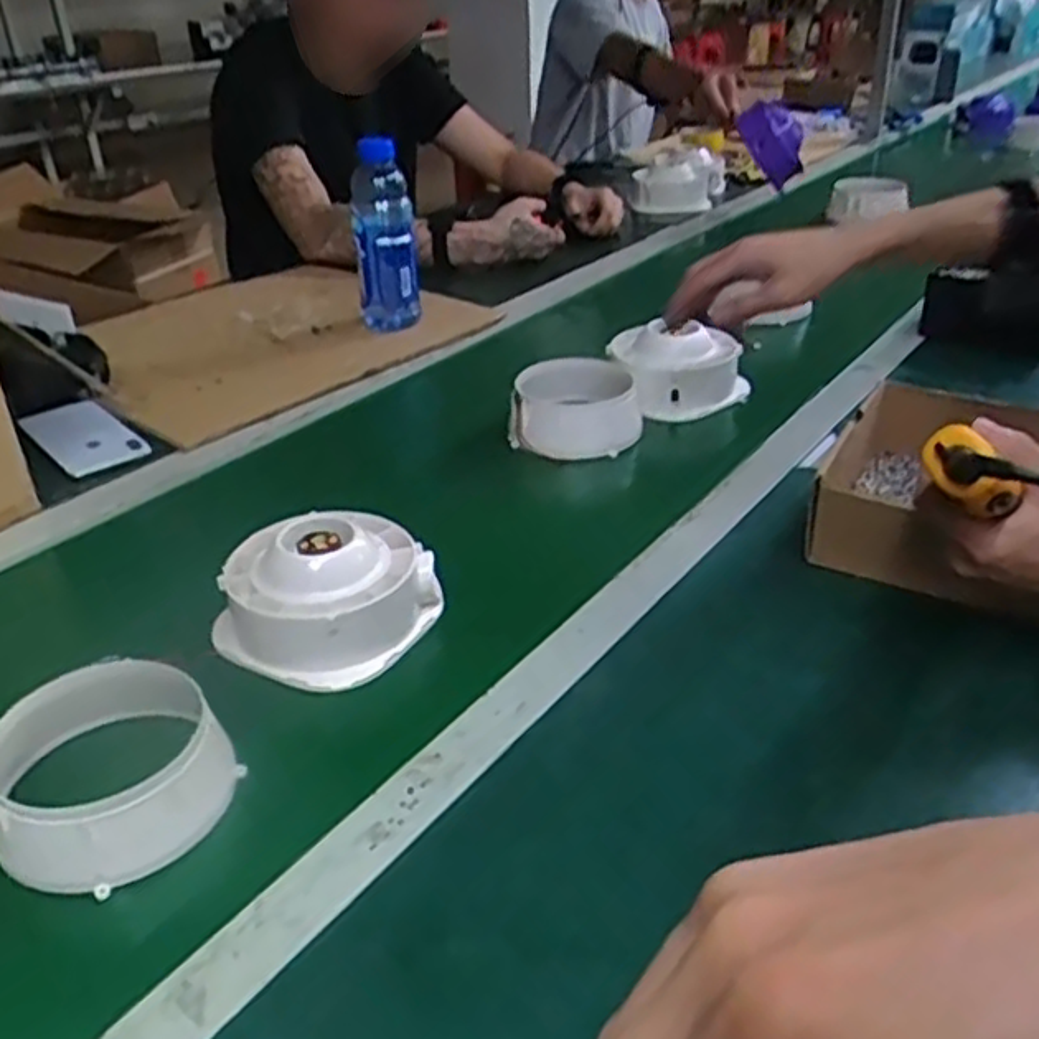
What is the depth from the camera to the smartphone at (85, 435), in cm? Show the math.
Edge pixels: (19, 421), (151, 452)
Physical size parallel to the image plane ≈ 12.7 cm
Size in the image = sqrt((151 - 19)^2 + (452 - 421)^2) = 136 px
Focal length ≈ 950 px
Distance from the camera = focal length * physical size / size in the image = 950 * 12.7 / 136 = 88.7 cm
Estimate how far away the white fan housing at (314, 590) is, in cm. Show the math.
Edge pixels: (220, 592), (443, 593)
Physical size parallel to the image plane ≈ 15.3 cm
Size in the image = sqrt((443 - 220)^2 + (593 - 592)^2) = 223 px
Distance from the camera = focal length * physical size / size in the image = 950 * 15.3 / 223 = 65.2 cm
